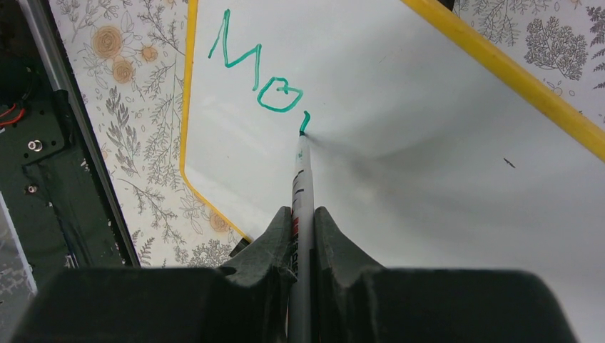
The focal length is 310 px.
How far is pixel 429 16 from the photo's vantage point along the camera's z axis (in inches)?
4.26

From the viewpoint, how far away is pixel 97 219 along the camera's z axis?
14.72 inches

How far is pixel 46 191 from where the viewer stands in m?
0.377

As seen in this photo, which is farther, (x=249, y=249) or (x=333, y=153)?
(x=333, y=153)

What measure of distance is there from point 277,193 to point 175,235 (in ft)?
0.624

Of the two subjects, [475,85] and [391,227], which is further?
[391,227]

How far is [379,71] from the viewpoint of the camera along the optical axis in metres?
0.131

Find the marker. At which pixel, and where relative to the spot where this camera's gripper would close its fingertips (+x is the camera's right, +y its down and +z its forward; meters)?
[300, 179], offset (-0.002, -0.016, 0.000)

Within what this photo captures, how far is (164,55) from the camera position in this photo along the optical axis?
36.3 centimetres

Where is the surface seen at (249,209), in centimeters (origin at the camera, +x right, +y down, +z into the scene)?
(-5.2, 3.1, 28.4)

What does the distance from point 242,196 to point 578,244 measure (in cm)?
22.9

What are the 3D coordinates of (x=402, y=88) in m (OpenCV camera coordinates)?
(0.041, -0.037, 0.130)

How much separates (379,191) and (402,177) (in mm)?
21

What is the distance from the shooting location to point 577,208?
0.118m

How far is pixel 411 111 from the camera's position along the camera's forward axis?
13.4 centimetres

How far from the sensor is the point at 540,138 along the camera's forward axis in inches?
4.36

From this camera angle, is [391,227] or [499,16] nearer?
[391,227]

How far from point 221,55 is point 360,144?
3.81 inches
